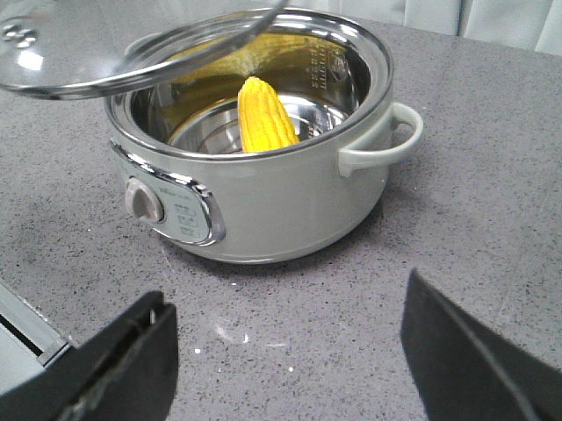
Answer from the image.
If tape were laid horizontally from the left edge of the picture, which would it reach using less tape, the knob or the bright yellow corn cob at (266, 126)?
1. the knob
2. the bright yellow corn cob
1. the knob

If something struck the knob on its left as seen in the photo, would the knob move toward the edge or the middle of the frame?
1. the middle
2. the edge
1. the middle

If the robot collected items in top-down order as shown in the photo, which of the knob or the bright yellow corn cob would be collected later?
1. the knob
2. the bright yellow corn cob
1. the knob

